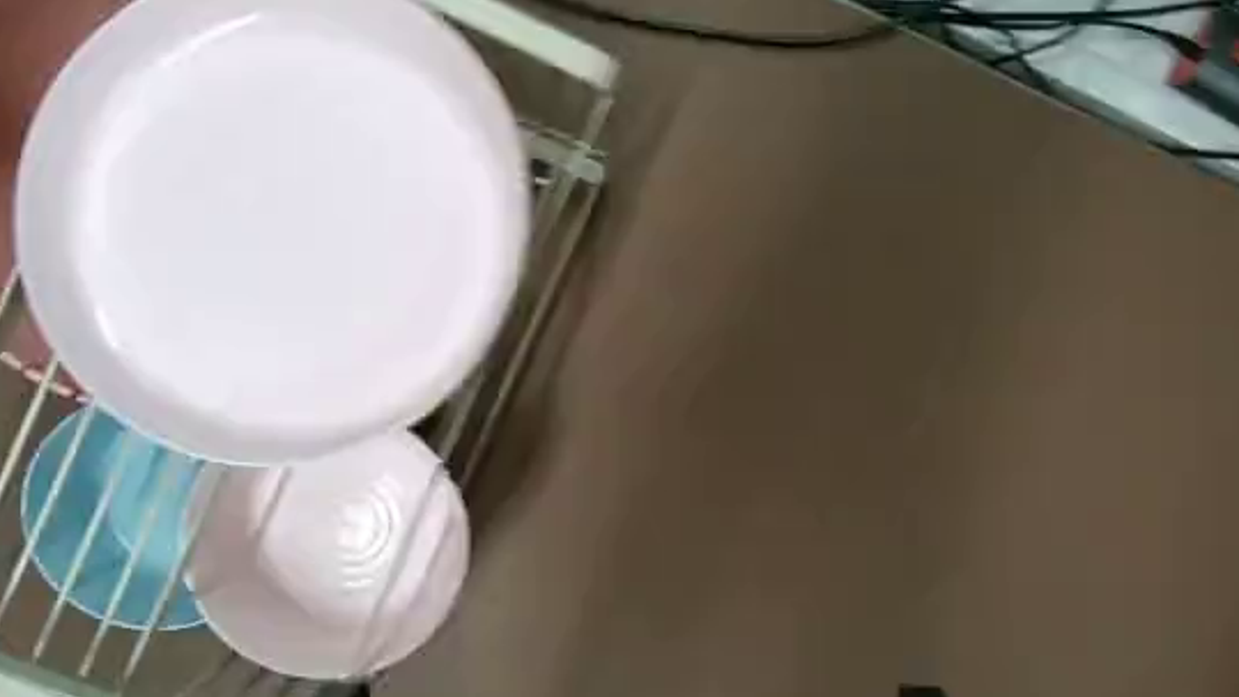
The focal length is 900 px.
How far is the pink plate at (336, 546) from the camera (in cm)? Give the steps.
Physical span ≈ 12.1 cm
Edges: (190, 589), (469, 539)
Apparent span = √((469 − 190)² + (589 − 539)²) = 283 px
Depth = focal length × physical span ÷ apparent span = 900 × 12.1 ÷ 283 = 38.5 cm
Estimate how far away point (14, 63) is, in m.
0.385
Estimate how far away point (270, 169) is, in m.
0.337
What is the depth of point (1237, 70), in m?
0.542
